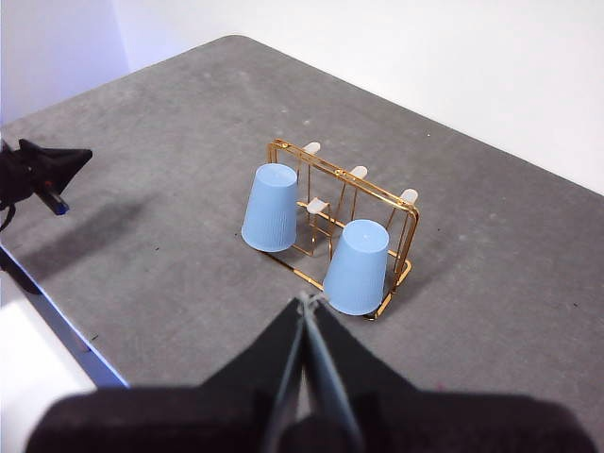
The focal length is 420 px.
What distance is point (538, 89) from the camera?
0.757 metres

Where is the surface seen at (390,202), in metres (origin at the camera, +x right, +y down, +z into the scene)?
(0.094, -0.026, 0.495)

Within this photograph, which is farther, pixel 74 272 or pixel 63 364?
pixel 74 272

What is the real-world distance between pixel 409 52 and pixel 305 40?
0.268m

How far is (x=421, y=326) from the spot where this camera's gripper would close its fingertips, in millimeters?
495

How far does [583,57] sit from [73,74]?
51.47 inches

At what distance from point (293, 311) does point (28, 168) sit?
557 mm

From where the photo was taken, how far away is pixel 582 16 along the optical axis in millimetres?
652

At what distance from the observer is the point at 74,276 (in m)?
0.610

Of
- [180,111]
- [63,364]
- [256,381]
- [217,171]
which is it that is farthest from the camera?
[180,111]

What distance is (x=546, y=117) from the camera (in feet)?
2.544

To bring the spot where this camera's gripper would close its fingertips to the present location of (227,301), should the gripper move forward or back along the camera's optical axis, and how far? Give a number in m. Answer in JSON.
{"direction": "forward", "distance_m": 0.464}

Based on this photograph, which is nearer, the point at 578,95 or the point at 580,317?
the point at 580,317

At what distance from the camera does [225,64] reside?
101.8 centimetres

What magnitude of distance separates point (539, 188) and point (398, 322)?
41.4cm

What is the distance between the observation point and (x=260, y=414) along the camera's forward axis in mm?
62

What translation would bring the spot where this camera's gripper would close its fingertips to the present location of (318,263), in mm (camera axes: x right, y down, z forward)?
(14, 33, 515)

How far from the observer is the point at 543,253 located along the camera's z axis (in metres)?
0.686

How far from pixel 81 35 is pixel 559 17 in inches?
48.13

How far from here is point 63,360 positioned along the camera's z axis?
53.3 cm

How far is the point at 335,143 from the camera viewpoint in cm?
84.4

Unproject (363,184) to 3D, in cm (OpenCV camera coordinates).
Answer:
(6.7, -5.0, 52.6)

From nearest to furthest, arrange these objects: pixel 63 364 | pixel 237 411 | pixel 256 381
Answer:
pixel 237 411
pixel 256 381
pixel 63 364

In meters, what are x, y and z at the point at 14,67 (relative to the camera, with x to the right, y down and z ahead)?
(-0.798, -0.427, 1.150)

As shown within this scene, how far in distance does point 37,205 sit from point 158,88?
37.6 centimetres

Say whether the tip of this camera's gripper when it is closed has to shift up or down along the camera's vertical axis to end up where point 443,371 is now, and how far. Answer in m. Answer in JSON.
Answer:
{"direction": "down", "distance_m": 0.162}
